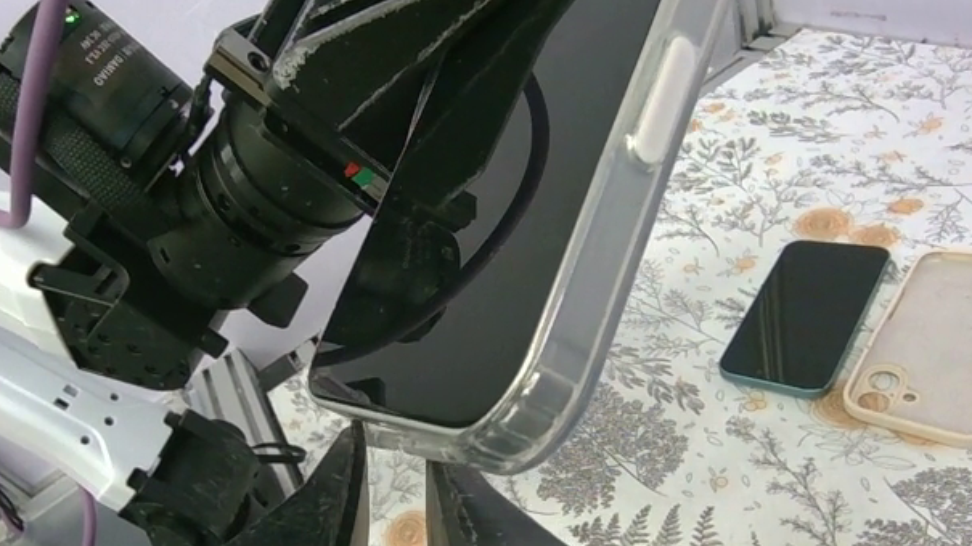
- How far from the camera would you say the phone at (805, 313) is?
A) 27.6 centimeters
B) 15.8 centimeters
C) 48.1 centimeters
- C) 48.1 centimeters
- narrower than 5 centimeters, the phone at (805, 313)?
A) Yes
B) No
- B) No
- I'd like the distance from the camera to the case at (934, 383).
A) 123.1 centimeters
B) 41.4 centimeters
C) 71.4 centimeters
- B) 41.4 centimeters
